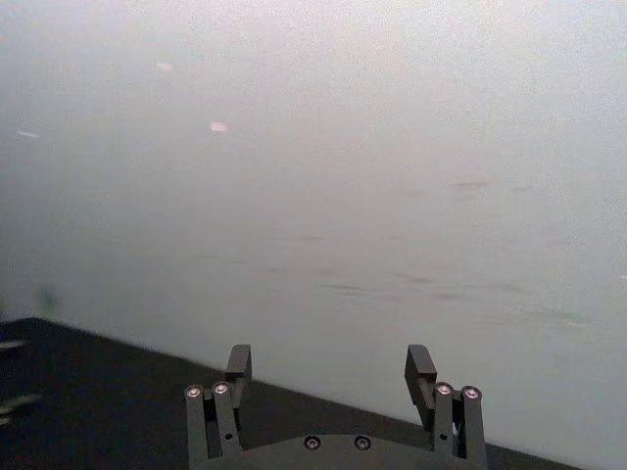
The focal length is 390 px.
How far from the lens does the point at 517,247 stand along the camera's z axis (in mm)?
372

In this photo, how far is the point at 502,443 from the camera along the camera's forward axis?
1.395ft

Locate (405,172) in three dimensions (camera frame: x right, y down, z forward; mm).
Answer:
(98, -65, 403)

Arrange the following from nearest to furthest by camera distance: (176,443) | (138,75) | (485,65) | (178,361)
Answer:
(485,65)
(176,443)
(138,75)
(178,361)

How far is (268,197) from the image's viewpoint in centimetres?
48.5

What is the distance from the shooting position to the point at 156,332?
64.5 centimetres

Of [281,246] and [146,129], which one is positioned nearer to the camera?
[281,246]

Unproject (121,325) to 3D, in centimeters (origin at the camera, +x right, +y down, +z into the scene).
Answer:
(-33.7, 16.1, 68.2)

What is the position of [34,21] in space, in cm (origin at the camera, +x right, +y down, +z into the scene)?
(-43.1, -33.4, 59.6)

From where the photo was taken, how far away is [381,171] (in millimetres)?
414

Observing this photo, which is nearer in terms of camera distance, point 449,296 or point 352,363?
point 449,296

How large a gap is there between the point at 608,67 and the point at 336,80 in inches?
9.40

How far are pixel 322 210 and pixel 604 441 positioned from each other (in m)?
0.371

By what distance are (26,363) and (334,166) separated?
604mm

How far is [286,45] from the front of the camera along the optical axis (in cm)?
42.7

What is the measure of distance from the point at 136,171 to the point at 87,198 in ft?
0.441

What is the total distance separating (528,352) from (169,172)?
49.7cm

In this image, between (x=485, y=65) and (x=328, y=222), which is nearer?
(x=485, y=65)

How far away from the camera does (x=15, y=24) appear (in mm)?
618

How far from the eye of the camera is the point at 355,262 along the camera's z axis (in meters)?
0.454

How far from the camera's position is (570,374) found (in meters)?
0.378

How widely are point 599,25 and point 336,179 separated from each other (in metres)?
0.263

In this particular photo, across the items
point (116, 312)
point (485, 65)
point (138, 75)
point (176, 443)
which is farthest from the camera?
point (116, 312)
